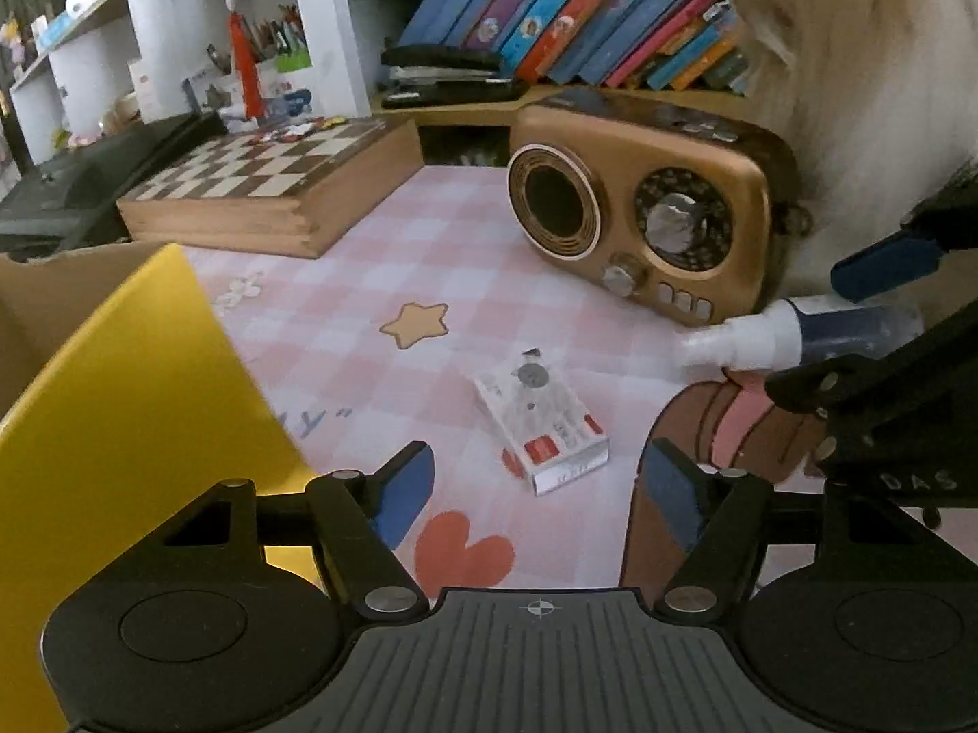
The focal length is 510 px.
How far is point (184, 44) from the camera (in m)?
0.530
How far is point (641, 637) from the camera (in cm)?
5.3
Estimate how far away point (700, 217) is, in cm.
18.9
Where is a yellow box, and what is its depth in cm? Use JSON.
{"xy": [131, 401], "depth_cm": 8.0}
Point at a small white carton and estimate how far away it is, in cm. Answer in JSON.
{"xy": [541, 422], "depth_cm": 17.9}
